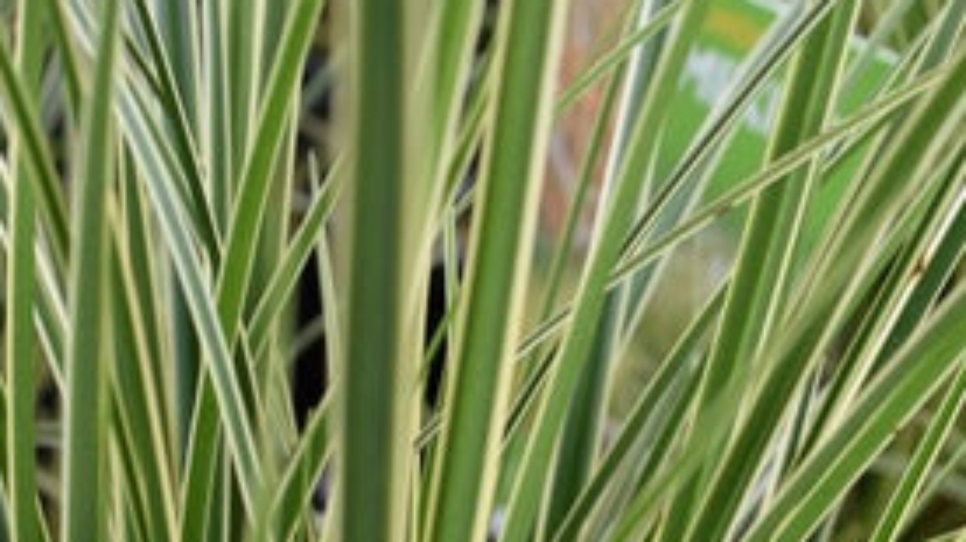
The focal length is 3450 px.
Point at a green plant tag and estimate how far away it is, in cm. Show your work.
Pixel: (694, 82)
Edges: (565, 57), (862, 106)
Apparent span = √((862 − 565)² + (106 − 57)²) = 301 px
True span ≈ 6.4 cm
Depth = focal length × true span ÷ apparent span = 3450 × 6.4 ÷ 301 = 73.4 cm
